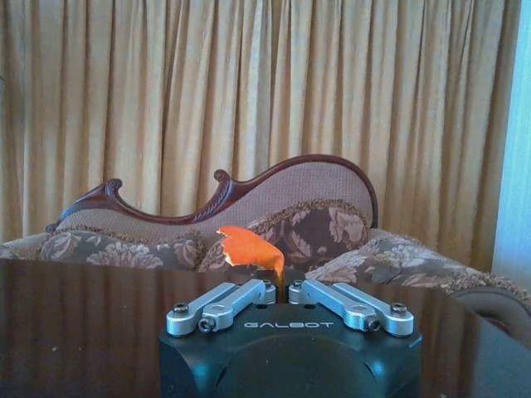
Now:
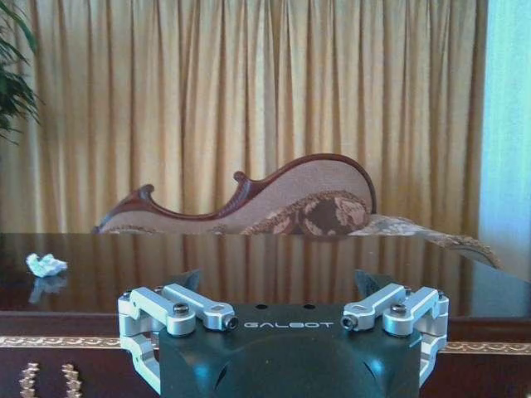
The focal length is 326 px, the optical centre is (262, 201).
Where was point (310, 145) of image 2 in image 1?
[307, 145]
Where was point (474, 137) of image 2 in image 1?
[492, 145]
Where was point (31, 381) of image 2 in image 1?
out of view
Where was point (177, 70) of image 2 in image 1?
[162, 52]
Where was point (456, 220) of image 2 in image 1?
[467, 238]
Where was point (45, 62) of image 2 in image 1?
[12, 33]
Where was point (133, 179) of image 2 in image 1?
[107, 171]
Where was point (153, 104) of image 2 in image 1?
[133, 89]
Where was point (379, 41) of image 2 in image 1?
[392, 31]
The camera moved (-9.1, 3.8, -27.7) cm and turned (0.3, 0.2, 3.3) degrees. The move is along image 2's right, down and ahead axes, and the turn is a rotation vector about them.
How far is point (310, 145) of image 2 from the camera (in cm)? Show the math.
Match in image 1: (307, 145)
Lens distortion: small
With the camera's turn undone = (307, 145) rotated by (-0.3, -0.2, -3.3) degrees = (303, 144)
Shift in x = 303 − 310 = -7 px, too small to triangulate
Depth by eye ≈ 248.5 cm
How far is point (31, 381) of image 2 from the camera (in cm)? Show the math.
Match in image 1: out of view, so can't triangulate
Depth by eye ≈ 35.4 cm
